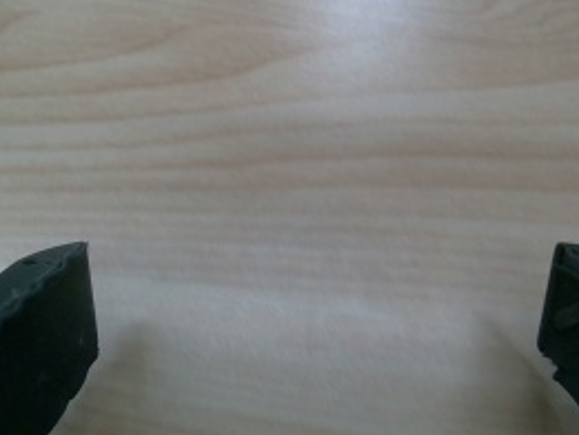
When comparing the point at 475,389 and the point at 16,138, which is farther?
the point at 16,138

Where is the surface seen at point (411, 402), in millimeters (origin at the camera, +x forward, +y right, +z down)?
(100, 25, 39)

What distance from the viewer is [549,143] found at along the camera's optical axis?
13.3 cm

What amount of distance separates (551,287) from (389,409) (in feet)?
0.132

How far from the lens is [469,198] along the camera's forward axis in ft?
0.406

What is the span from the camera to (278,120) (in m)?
0.134

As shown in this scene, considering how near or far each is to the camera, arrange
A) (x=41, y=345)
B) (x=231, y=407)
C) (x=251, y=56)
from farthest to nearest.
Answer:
1. (x=251, y=56)
2. (x=231, y=407)
3. (x=41, y=345)

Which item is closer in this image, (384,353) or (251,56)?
(384,353)

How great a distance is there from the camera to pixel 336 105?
5.41 inches

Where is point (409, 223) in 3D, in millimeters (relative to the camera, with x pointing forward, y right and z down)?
(120, 29, 1)

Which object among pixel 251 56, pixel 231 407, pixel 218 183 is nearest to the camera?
pixel 231 407

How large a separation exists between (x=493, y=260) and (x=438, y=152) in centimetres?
3.3

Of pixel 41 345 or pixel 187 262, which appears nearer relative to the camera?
pixel 41 345

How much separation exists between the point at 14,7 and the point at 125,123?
0.065 metres

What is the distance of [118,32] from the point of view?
0.150 metres

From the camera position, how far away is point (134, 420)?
0.097 metres

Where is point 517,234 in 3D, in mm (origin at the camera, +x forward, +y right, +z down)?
(119, 56, 4)

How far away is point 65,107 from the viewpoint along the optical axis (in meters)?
0.135

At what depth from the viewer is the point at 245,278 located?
11.2 cm

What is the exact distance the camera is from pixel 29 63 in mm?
143

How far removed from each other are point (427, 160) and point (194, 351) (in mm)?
77

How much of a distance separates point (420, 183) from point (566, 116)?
49 millimetres

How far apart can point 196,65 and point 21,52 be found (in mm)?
55
